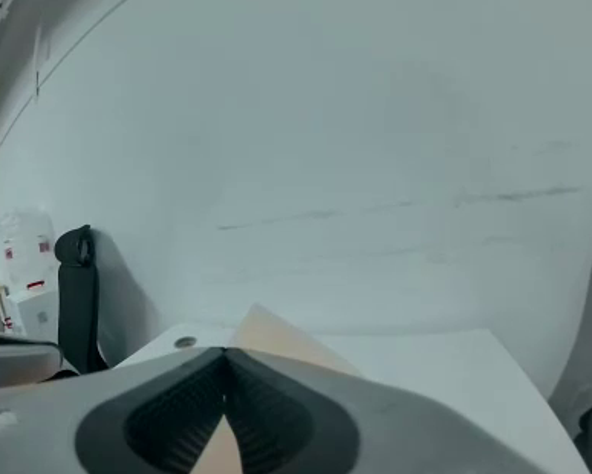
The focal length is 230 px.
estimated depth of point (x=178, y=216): 65.5 centimetres.
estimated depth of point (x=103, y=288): 77.9 centimetres.
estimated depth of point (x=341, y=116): 53.9 centimetres.
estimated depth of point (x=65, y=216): 77.6 centimetres.
